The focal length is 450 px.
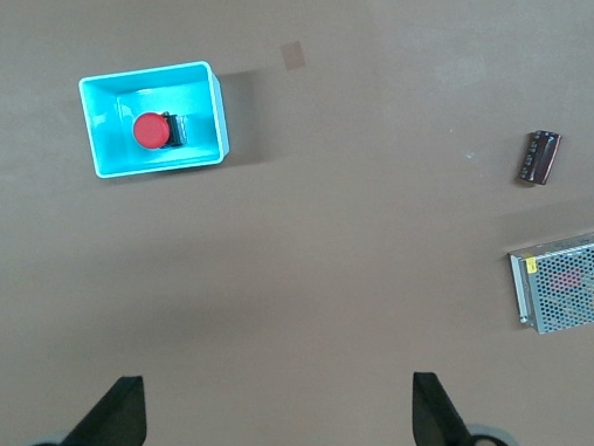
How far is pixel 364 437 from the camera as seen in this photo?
2.024 ft

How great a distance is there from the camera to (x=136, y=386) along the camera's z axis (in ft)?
0.483

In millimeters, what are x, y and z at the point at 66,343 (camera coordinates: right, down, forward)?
(-308, 160, 613)

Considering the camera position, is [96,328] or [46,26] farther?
[96,328]

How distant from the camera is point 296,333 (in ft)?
1.953

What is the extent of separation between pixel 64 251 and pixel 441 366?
513 mm

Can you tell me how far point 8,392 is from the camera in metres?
0.629

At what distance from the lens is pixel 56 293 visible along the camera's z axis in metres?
0.602

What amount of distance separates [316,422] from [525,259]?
1.130 ft

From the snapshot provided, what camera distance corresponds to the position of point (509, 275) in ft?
1.867

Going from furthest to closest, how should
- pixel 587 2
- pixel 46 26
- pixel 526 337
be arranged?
pixel 526 337, pixel 46 26, pixel 587 2

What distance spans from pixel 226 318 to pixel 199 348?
55 millimetres

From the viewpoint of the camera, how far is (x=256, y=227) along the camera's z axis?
1.882 feet

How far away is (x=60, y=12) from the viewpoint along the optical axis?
54.0 centimetres

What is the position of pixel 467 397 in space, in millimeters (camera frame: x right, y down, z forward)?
(227, 232, 600)

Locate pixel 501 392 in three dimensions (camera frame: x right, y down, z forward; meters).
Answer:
(0.272, 0.226, 0.597)

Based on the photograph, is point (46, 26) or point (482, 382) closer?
point (46, 26)

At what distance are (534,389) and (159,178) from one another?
561 mm

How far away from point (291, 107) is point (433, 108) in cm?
17.1

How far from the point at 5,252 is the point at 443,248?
0.564m

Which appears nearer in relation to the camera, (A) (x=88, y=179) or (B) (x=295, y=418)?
(A) (x=88, y=179)

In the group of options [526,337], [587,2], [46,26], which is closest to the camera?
[587,2]

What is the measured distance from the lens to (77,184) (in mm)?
575
